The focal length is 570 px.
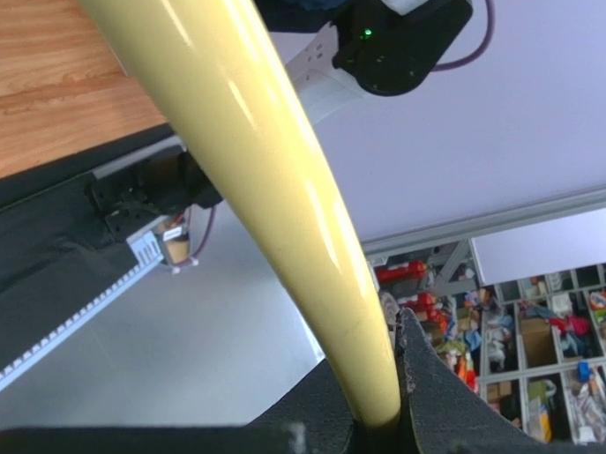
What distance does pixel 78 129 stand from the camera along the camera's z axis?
0.664 m

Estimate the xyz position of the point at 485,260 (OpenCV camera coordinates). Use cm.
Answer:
(127.4, 23.4, 385.4)

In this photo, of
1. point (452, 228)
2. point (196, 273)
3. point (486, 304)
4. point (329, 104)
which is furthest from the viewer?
point (486, 304)

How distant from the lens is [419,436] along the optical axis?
69mm

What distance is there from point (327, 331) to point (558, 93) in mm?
881

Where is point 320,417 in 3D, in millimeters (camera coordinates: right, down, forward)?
(3, 27, 79)

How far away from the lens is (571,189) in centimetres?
87.3

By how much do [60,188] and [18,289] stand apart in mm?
121

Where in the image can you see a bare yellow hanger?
[213,66]

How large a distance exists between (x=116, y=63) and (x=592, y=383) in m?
4.898

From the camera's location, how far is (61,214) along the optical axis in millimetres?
613

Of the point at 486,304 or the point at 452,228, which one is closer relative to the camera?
the point at 452,228

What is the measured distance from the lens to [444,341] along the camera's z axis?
451.4cm

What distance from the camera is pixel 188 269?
0.781 m

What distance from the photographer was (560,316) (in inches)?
206.55

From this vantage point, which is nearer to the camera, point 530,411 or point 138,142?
point 138,142

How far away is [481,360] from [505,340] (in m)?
0.322

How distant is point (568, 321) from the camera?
5176mm
